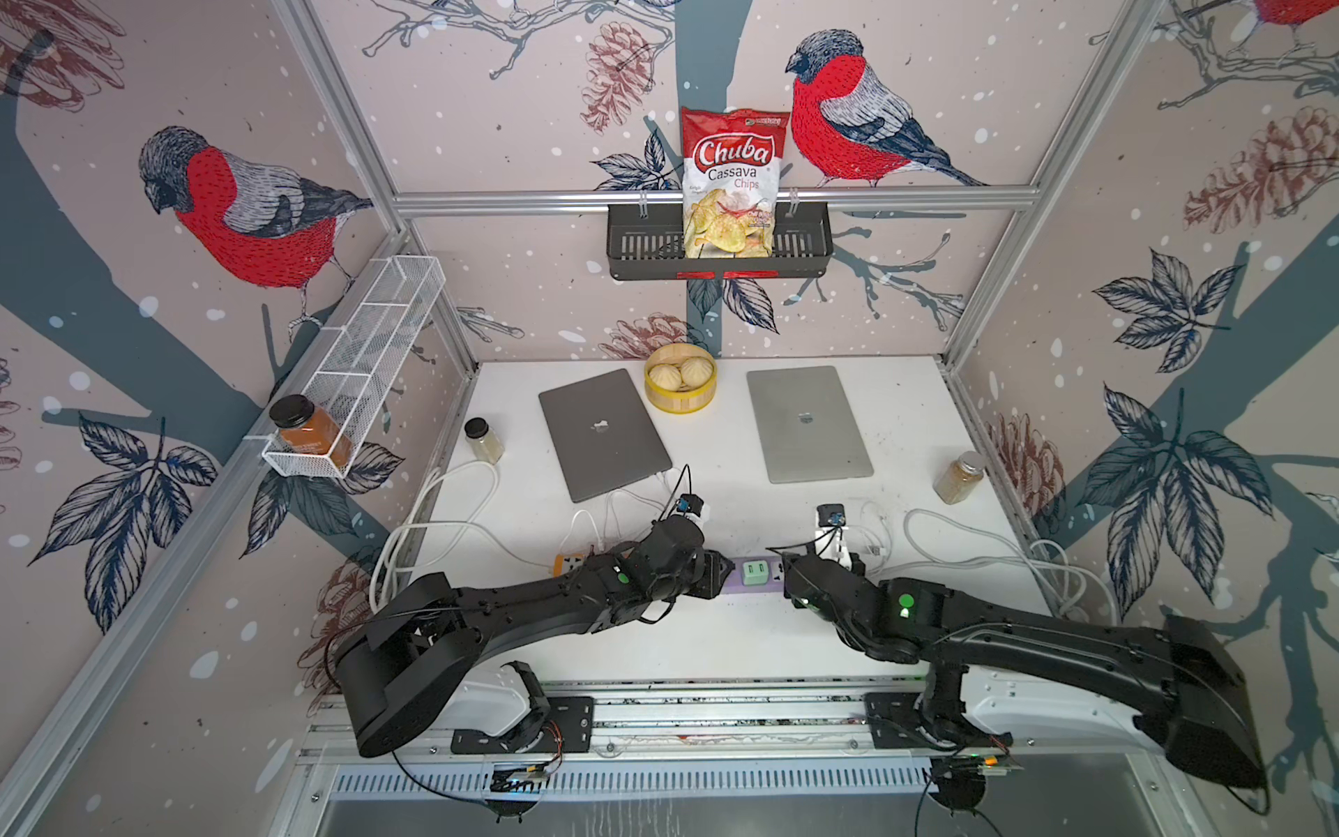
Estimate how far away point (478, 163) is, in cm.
91.5
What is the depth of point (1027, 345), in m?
1.00
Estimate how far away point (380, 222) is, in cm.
94.8
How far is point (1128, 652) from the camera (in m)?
0.45
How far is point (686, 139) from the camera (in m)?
0.86
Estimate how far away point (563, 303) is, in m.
1.15
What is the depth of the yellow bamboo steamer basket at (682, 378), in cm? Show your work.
Endpoints: (645, 378), (718, 378)
True size ~ 16.3 cm
Apparent size = 718 - 645 = 73 px
Focal length ~ 510 px
Depth = focal length * true size / apparent size = 510 * 16.3 / 73 = 113.9 cm
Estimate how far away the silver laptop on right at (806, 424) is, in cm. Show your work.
Endpoints: (759, 433), (853, 414)
True size ~ 21.6 cm
Apparent size = sqrt((853 - 759)**2 + (433 - 414)**2) = 96 px
Depth = focal length * true size / apparent size = 510 * 21.6 / 96 = 114.8 cm
